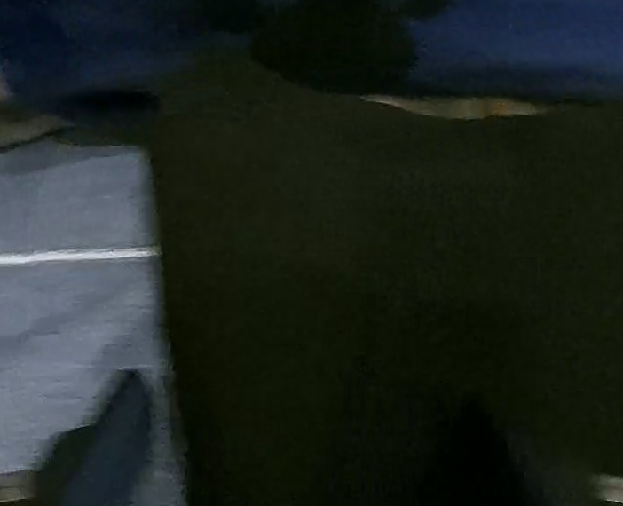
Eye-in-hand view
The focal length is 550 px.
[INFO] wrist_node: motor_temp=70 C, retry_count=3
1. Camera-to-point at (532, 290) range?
5 in
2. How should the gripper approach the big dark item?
Move in slowly and close gently, since its edges are hard to make out in the dark.
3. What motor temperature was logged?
The logged motor temperature was 70 C.
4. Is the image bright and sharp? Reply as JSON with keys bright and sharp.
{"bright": false, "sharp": false}
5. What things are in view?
Large dark item, grey surface with white line, blue material, dark pointed gripper tips
